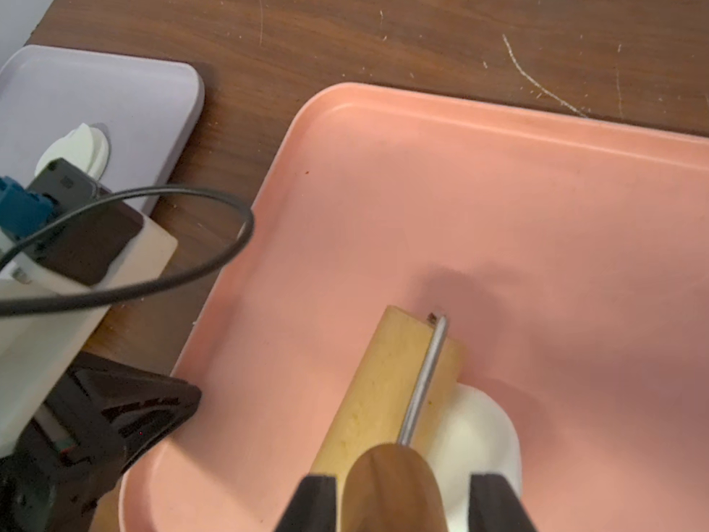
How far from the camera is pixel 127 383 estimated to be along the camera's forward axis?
0.807ft

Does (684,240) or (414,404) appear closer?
(414,404)

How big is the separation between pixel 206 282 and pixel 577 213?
227 millimetres

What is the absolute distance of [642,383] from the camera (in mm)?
203

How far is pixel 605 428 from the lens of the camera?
204mm

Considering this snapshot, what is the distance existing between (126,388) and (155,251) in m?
0.075

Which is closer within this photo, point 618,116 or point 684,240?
point 684,240

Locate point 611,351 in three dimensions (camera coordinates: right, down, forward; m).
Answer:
(0.114, 0.034, 0.211)

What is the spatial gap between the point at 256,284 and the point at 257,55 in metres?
0.181

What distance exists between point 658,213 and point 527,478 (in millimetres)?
128

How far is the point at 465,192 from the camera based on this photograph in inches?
10.41

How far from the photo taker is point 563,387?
0.706ft

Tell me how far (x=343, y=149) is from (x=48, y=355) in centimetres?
19.2

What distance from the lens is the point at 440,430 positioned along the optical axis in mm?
203

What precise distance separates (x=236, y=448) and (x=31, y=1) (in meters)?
0.578

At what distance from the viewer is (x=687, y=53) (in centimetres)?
23.7

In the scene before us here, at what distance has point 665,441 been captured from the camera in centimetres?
19.4

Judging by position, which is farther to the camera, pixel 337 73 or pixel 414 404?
pixel 337 73

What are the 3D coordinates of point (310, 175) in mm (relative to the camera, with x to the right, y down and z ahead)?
(-27, -56, 314)

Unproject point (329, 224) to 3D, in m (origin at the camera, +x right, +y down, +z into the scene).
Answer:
(-0.014, -0.024, 0.295)

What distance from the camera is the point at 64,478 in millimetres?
181

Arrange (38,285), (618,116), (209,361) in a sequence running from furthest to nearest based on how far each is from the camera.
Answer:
(209,361), (618,116), (38,285)

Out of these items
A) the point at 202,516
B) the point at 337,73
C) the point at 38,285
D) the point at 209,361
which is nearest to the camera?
the point at 38,285
